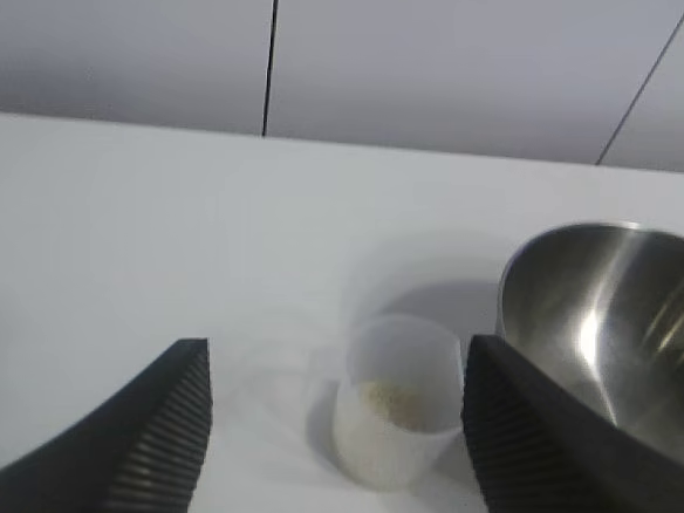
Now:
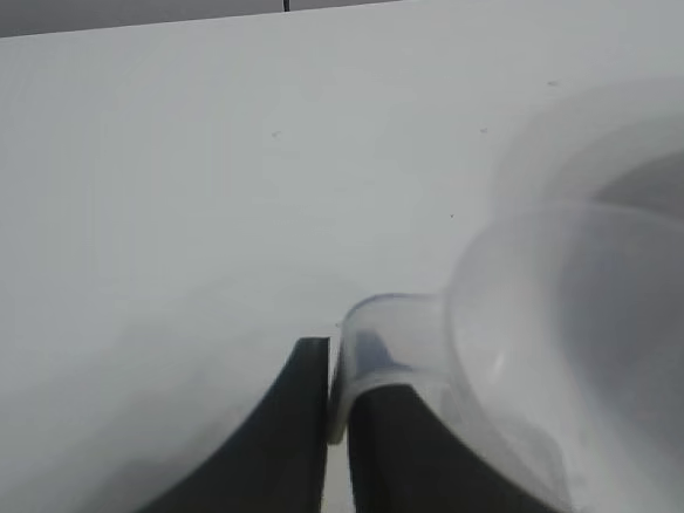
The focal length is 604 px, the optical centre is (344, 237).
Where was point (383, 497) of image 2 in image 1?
on the gripper
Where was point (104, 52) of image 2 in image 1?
[131, 130]
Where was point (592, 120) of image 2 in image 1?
[425, 239]
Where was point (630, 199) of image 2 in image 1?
[427, 293]
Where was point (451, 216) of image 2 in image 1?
[322, 283]
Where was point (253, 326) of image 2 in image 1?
[192, 326]
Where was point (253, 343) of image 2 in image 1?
[190, 336]
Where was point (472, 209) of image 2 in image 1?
[335, 281]
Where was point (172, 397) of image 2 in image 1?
[141, 356]
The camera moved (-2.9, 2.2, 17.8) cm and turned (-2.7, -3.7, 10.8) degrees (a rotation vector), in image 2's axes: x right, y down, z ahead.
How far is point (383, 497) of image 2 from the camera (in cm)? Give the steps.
In image 1: it moves with the camera, so can't triangulate
Depth ≈ 6.7 cm
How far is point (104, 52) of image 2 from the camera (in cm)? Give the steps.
In image 1: (131, 130)
Lens distortion: small
Corrected for the turn = (131, 130) rotated by (2.7, 3.7, -10.8) degrees = (154, 141)
Disparity in y = 141 - 52 = 89 px
Pixels from centre = 141 - 237 = -96 px
Depth = (focal length × move down - pixels from centre × move ahead) / disparity = (604 × 2.2 - (-96) × 17.8) / 89 = (1328.8 - (-1708.8)) / 89 = 3037.6 / 89 = 34.1 cm
